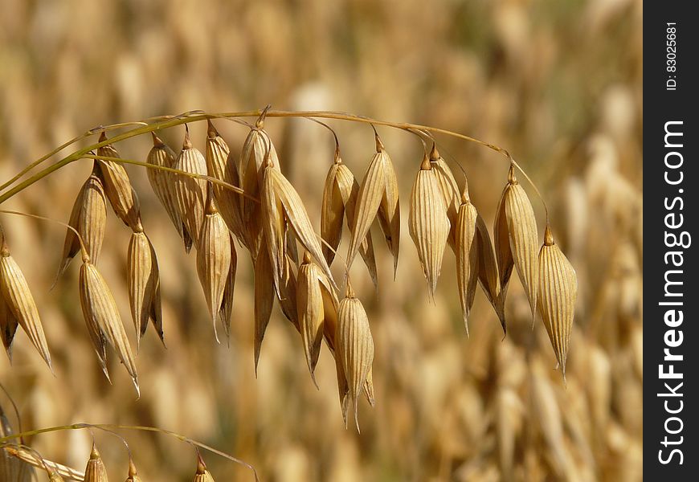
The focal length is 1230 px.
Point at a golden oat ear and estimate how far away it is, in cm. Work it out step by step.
Position in the image: (213, 257)
Edge pixels: (210, 183), (216, 341)
Size in the image = √((216 − 210)² + (341 − 183)²) = 158 px
Real size ≈ 2.3 cm
Distance from the camera = focal length × real size ÷ size in the image = 1230 × 2.3 ÷ 158 = 17.9 cm
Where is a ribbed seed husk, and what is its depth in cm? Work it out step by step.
Position in the image: (556, 296)
Edge pixels: (546, 226), (564, 378)
Size in the image = √((564 − 546)² + (378 − 226)²) = 153 px
Real size ≈ 2.4 cm
Distance from the camera = focal length × real size ÷ size in the image = 1230 × 2.4 ÷ 153 = 19.3 cm
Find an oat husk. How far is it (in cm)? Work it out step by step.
Position in the image: (517, 239)
Edge pixels: (510, 167), (533, 321)
Size in the image = √((533 − 510)² + (321 − 167)²) = 156 px
Real size ≈ 2.4 cm
Distance from the camera = focal length × real size ÷ size in the image = 1230 × 2.4 ÷ 156 = 18.9 cm
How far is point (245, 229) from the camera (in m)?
0.18
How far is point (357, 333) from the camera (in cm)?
18.0
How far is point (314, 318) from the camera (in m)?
0.18
